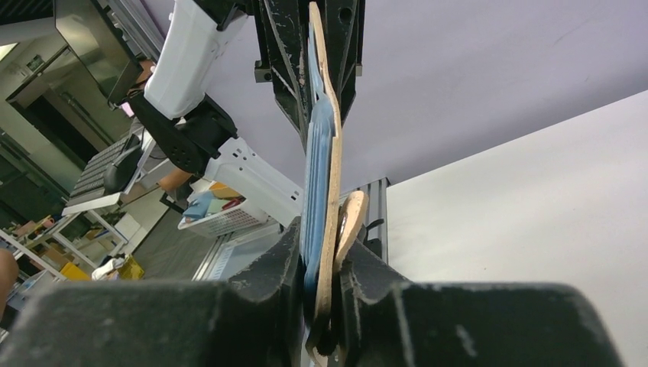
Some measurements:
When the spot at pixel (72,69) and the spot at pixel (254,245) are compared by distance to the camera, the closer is the spot at pixel (254,245).
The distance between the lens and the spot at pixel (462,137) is 72.5 centimetres.
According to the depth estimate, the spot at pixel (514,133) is 70.0 centimetres from the camera.
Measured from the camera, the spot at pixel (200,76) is 38.1 centimetres away.
